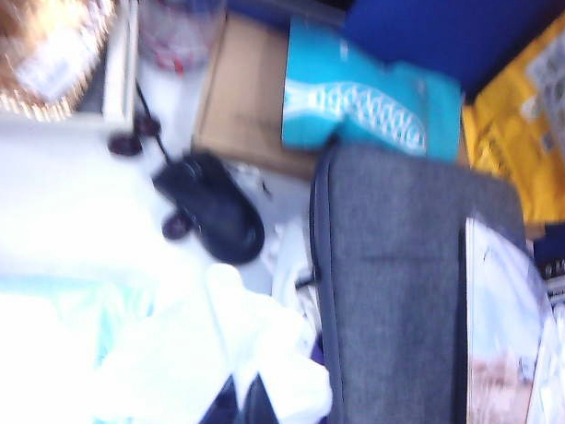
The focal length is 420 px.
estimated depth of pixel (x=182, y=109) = 44.2 centimeters
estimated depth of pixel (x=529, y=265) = 43.5 centimeters
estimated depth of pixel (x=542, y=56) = 40.4 centimeters
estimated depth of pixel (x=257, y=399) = 8.4 centimeters
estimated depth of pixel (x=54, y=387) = 27.9 centimeters
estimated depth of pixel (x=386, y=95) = 43.6 centimeters
